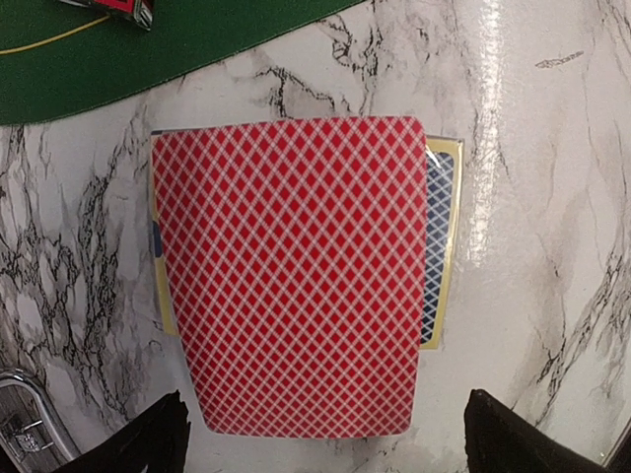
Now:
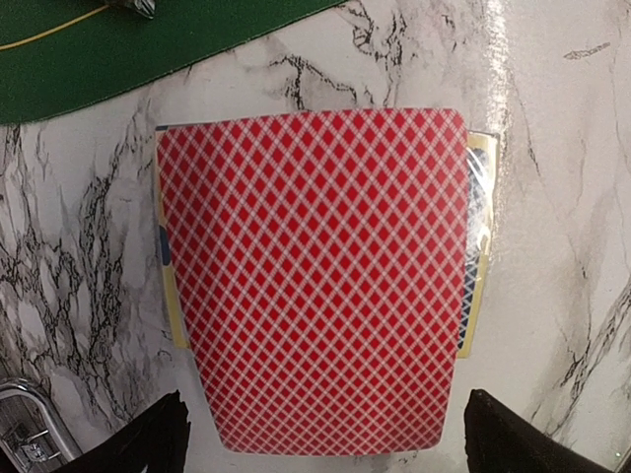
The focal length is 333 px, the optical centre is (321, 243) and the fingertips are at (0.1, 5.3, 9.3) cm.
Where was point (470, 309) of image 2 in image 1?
[438, 302]
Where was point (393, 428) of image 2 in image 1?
[364, 411]
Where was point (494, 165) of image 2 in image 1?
[460, 167]
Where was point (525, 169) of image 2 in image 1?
[495, 172]
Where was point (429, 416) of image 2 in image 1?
[397, 401]
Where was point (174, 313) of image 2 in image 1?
[164, 302]
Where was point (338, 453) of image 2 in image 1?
[313, 436]
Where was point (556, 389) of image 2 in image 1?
[532, 386]
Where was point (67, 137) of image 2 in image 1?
[69, 138]
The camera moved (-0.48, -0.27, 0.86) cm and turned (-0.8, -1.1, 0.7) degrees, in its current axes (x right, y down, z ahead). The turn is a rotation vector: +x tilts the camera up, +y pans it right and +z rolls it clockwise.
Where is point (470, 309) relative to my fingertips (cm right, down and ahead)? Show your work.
In image 1: (438, 302)
Lens distortion: too large to triangulate
Depth ≈ 8.5 cm
Right of the camera ≈ 4.2 cm
Down from the camera ≈ 1.9 cm
From the fingertips = (right, down, depth) − fingertips = (4.2, 1.9, 8.5) − (0.1, 5.3, 9.3) = (4.1, -3.4, -0.8) cm
Between the fingers? no
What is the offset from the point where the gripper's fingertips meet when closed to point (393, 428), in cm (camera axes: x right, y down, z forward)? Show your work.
In image 1: (364, 411)
Lens distortion: too large to triangulate
Depth ≈ 7.8 cm
Right of the camera ≈ 1.9 cm
Down from the camera ≈ 4.9 cm
From the fingertips = (right, down, depth) − fingertips = (1.9, 4.9, 7.8) − (0.1, 5.3, 9.3) = (1.8, -0.4, -1.5) cm
Between the fingers? yes
